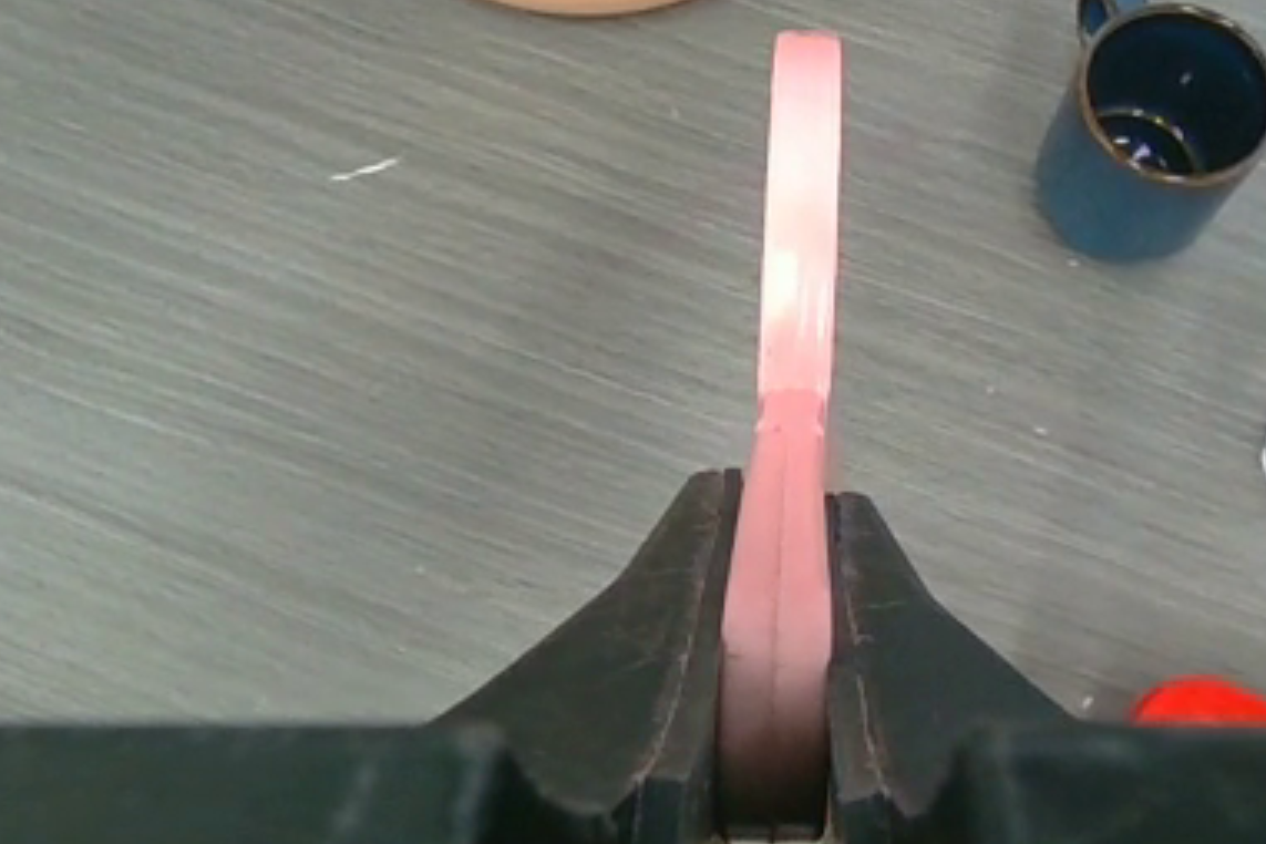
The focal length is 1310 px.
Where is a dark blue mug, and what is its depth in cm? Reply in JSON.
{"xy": [1164, 124], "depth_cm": 45.3}
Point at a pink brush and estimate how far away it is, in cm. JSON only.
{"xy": [779, 639], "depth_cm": 10.5}
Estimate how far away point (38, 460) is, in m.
0.43
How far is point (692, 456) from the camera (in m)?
0.44
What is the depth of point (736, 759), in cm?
10.2
